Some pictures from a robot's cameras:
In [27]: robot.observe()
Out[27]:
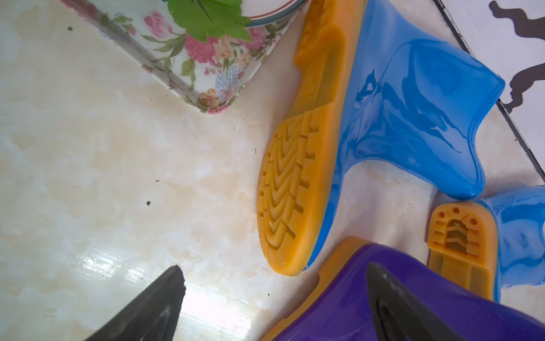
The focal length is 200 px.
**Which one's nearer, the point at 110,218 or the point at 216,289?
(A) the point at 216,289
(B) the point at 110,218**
(B) the point at 110,218

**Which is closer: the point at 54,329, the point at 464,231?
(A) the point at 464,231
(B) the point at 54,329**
(B) the point at 54,329

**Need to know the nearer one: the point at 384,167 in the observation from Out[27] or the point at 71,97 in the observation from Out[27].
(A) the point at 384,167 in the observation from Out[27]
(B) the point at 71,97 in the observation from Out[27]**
(B) the point at 71,97 in the observation from Out[27]

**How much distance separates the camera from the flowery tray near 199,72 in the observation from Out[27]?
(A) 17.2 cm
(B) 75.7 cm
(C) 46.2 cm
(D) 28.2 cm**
(A) 17.2 cm

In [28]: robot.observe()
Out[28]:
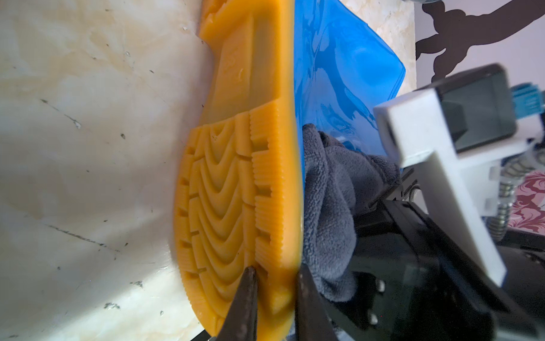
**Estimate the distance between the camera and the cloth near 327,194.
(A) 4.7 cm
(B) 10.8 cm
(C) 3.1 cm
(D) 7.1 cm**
(B) 10.8 cm

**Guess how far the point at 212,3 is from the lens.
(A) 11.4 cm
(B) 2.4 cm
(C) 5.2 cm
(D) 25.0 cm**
(A) 11.4 cm

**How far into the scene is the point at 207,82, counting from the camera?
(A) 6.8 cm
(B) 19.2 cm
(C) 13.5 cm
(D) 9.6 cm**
(C) 13.5 cm

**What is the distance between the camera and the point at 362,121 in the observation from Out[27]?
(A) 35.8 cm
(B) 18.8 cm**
(B) 18.8 cm

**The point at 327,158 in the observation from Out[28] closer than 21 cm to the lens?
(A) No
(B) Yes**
(B) Yes

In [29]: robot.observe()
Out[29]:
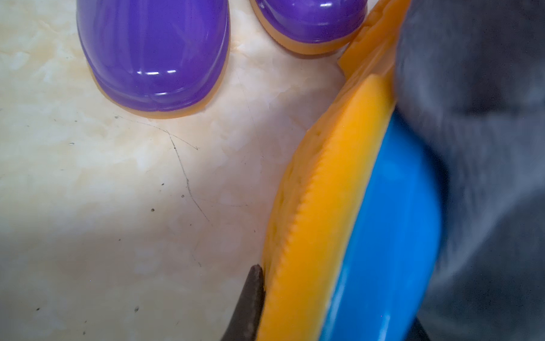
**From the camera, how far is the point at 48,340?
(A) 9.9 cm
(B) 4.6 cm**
(A) 9.9 cm

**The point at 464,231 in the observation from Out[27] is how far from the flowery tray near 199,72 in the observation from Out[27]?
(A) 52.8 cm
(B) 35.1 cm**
(B) 35.1 cm

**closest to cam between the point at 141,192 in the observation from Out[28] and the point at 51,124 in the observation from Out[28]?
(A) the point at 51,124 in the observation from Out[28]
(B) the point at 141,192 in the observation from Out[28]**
(A) the point at 51,124 in the observation from Out[28]

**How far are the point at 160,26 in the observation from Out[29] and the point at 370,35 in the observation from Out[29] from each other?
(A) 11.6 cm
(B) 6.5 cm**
(A) 11.6 cm

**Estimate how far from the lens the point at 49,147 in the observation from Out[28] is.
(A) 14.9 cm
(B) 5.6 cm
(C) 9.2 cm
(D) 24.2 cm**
(C) 9.2 cm

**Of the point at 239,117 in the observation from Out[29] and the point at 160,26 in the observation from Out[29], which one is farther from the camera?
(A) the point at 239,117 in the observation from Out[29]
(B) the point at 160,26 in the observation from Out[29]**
(A) the point at 239,117 in the observation from Out[29]

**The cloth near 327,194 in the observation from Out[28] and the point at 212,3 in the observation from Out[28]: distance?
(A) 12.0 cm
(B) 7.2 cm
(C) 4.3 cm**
(A) 12.0 cm

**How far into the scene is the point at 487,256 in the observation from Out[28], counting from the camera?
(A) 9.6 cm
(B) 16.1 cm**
(A) 9.6 cm

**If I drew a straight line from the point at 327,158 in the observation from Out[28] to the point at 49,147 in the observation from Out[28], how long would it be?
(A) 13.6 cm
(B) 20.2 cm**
(A) 13.6 cm

